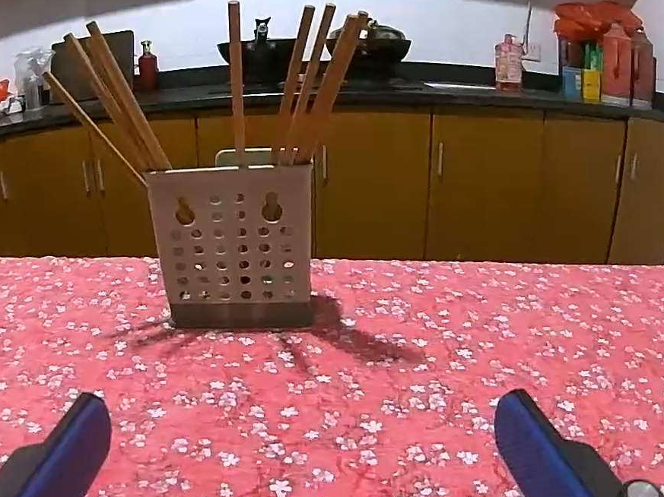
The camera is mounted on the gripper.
depth order the perforated holder near (231, 230) vs the stick near (299, 110) - farther	The perforated holder
width (the perforated holder near (231, 230))	128mm
the stick near (299, 110) to the perforated holder near (231, 230) dist	112mm
